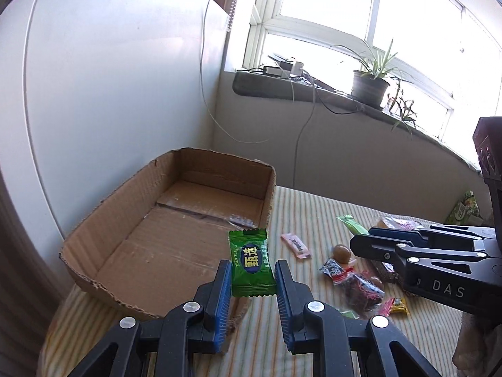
The physical width of the green candy at pixel 252,275 comes out to 2.1 cm.
The green candy at pixel 252,275 and the cardboard box at pixel 156,240 are 17.2 cm apart.
The distance between the lens and the pink packet at pixel 296,246 is 27.5 cm.
